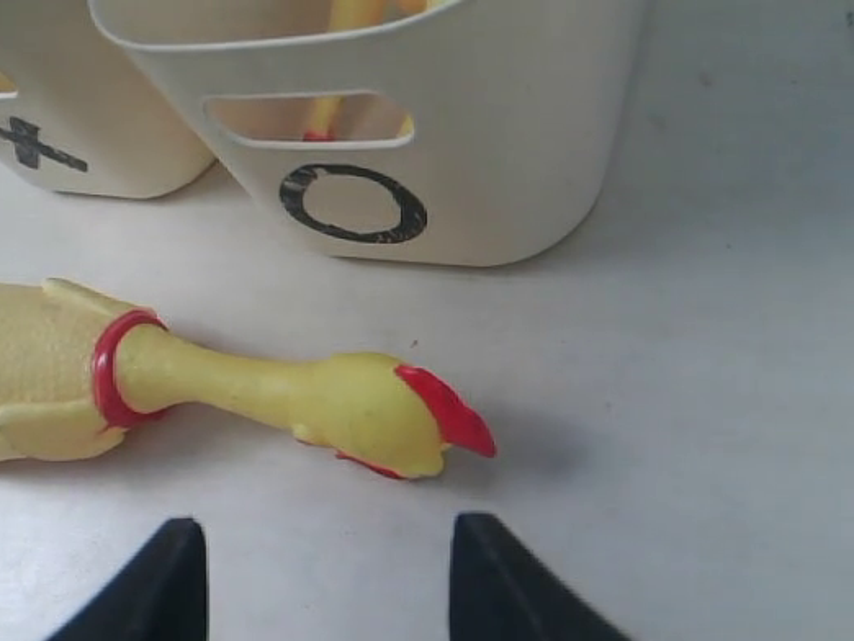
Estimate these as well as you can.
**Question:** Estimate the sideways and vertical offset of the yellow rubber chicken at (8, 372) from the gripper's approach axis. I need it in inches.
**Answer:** left 5.2 in / down 2.1 in

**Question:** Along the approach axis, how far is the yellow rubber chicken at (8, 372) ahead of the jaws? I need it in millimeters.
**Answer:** 221 mm

